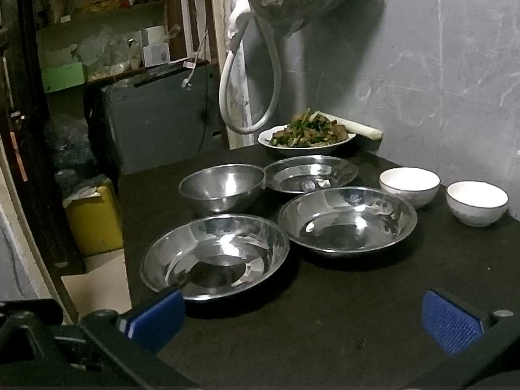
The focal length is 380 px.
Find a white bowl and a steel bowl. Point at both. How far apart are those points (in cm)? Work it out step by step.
White bowl: pixel (479, 204), depth ≈ 43.8 cm
Steel bowl: pixel (219, 256), depth ≈ 41.4 cm
Difference in the image plane ≈ 31.7 cm
Depth difference = 43.8 − 41.4 = 2.4 cm
Distance = √(difference in the image plane² + depth difference²) = √(31.7² + 2.4²) = 31.8 cm
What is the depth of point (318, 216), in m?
0.49
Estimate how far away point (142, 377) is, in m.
0.06
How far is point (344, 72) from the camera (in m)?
0.70
